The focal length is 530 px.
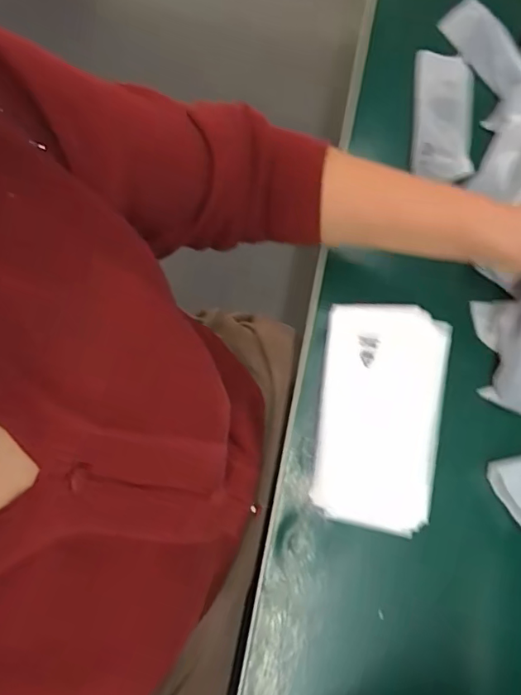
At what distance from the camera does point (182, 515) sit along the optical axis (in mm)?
290

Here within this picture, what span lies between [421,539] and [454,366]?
0.519ft

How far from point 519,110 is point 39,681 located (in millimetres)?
564

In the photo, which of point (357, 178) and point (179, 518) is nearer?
point (179, 518)

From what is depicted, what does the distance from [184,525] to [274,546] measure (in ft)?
0.475

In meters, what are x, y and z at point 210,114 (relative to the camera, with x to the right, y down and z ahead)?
(-0.034, -0.159, 0.360)

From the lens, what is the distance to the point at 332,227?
1.332 ft

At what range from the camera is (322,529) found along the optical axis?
41.2cm

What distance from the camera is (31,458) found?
0.762ft

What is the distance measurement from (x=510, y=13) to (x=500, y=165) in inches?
10.86

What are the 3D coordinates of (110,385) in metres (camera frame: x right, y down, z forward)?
(-0.075, 0.019, 0.263)

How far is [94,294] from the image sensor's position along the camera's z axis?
0.866ft

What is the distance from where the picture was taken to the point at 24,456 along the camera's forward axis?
0.230 meters

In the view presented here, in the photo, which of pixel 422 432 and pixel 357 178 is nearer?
pixel 357 178

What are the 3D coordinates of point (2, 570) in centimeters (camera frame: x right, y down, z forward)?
(-10.7, 9.2, 21.7)

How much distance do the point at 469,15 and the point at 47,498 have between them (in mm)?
597

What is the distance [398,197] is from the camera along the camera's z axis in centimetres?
38.2

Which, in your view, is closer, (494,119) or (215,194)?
(215,194)

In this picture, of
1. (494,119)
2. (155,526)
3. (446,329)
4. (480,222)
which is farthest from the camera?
(494,119)

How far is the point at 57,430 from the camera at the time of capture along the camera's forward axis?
0.786 feet

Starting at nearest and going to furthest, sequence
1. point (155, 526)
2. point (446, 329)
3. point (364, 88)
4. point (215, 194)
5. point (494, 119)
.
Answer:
point (155, 526) → point (215, 194) → point (446, 329) → point (494, 119) → point (364, 88)

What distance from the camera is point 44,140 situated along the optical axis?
242 mm

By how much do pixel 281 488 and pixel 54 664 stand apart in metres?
0.223
